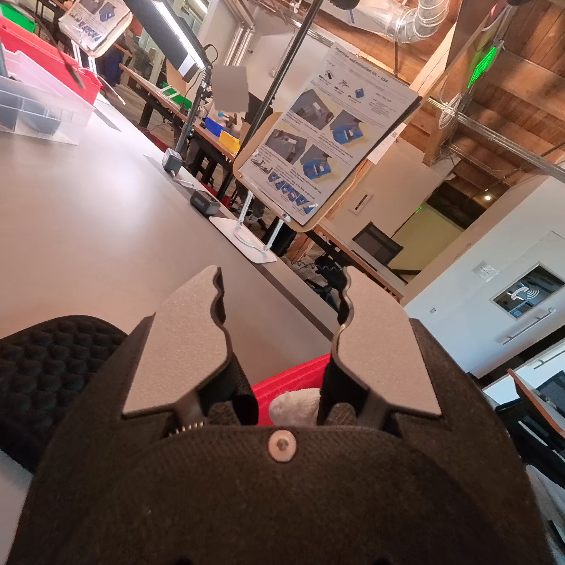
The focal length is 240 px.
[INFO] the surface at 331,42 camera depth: 164.7 inches
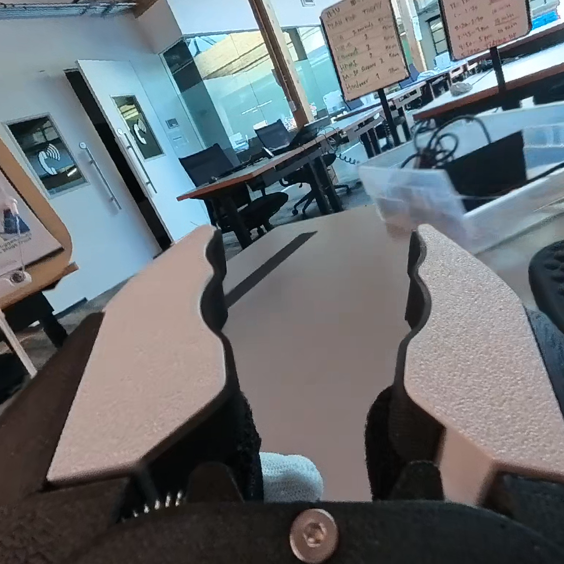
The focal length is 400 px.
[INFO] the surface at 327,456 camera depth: 10.5 inches
